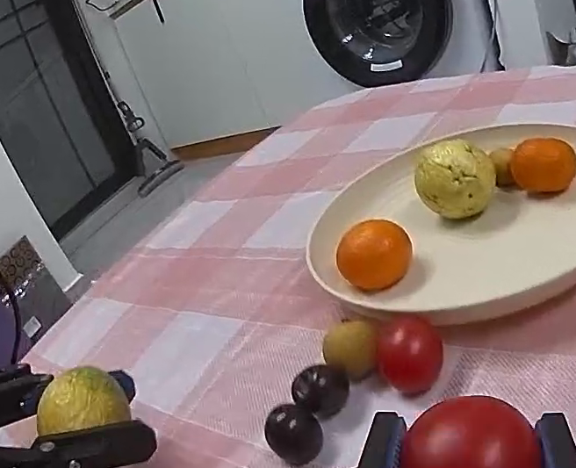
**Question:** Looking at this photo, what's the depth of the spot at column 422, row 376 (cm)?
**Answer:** Approximately 20.7cm.

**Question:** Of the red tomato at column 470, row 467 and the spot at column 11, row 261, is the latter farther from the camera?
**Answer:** Yep

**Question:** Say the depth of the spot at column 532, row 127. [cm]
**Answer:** Looks like 33.7cm.

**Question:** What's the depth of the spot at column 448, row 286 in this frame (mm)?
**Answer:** I'd say 266mm.

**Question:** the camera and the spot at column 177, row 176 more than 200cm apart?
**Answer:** Yep

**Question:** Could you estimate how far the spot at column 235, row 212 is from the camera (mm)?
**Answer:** The spot at column 235, row 212 sits about 501mm away.

